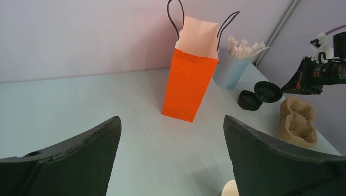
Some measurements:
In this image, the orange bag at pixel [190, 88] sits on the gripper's right.
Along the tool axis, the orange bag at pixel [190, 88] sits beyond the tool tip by 25.6 cm.
